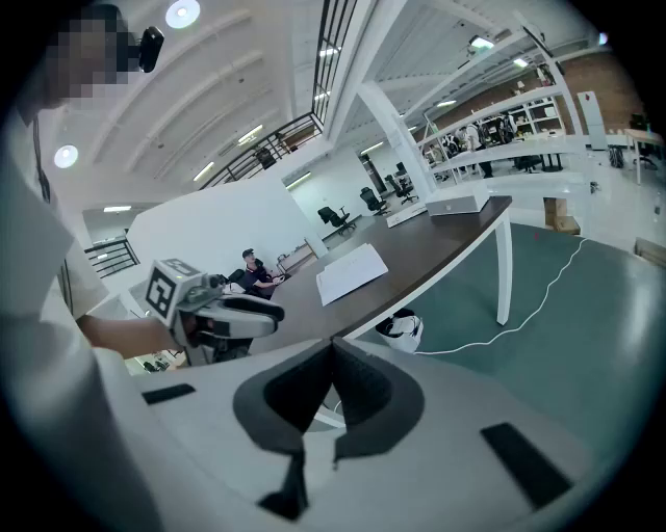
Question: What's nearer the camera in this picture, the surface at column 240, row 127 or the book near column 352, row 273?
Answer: The book near column 352, row 273

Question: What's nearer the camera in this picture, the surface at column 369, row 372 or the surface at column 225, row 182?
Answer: The surface at column 369, row 372

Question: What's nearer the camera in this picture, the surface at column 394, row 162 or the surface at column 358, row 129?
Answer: The surface at column 358, row 129

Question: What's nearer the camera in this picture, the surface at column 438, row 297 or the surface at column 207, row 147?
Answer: The surface at column 438, row 297

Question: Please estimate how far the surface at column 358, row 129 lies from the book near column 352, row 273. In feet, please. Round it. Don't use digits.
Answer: Eighteen feet

